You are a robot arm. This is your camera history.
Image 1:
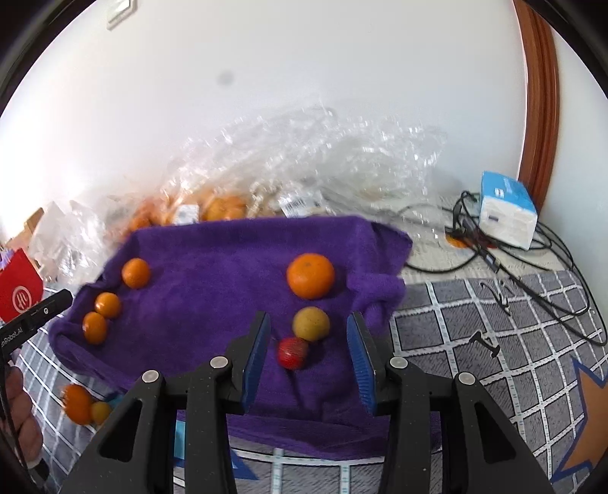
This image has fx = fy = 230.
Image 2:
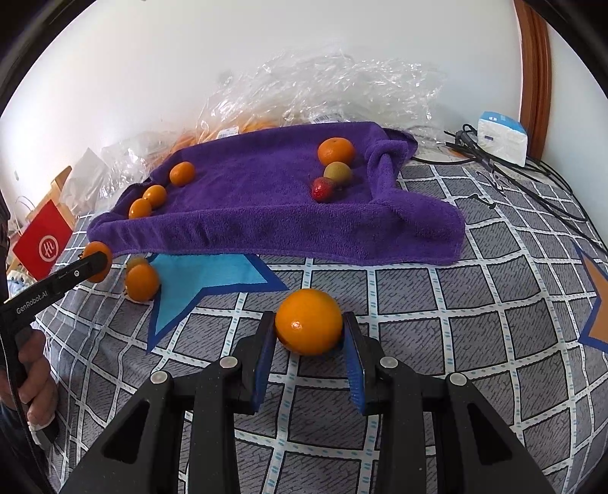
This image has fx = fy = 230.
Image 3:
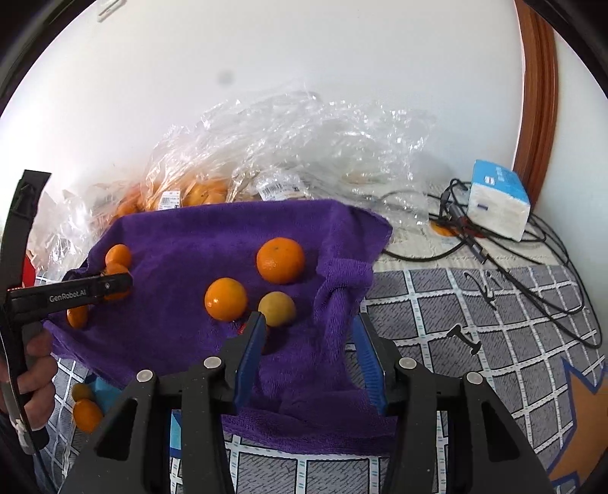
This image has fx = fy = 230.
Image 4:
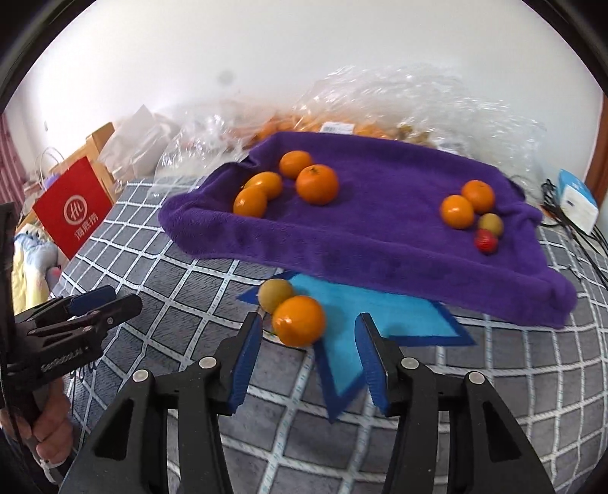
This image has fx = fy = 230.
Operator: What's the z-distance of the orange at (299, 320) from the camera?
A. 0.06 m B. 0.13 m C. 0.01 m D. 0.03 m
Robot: B.
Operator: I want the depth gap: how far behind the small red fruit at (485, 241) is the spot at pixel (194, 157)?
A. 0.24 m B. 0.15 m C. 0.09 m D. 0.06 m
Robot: B.
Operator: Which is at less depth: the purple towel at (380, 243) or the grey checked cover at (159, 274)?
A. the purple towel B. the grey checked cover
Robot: A.
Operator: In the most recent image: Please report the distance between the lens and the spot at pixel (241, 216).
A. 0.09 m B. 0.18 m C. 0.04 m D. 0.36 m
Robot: B.
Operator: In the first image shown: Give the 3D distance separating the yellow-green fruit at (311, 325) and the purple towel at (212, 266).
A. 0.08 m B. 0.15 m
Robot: B.
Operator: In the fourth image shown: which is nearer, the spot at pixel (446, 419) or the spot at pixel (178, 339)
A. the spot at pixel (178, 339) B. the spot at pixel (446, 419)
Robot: B.
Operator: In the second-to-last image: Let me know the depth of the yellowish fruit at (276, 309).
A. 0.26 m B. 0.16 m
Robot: B.
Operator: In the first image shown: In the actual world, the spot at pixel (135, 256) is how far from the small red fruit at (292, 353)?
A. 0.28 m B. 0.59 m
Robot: A.
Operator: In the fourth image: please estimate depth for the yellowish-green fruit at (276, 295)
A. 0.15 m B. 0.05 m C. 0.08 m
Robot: A.
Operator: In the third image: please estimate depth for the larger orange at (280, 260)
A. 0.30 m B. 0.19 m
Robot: B.
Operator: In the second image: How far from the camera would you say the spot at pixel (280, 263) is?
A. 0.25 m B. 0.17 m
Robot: B.
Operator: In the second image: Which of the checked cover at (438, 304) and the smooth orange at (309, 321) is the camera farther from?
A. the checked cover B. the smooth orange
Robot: A.
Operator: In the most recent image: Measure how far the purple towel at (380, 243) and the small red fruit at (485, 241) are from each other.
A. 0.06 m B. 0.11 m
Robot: B.
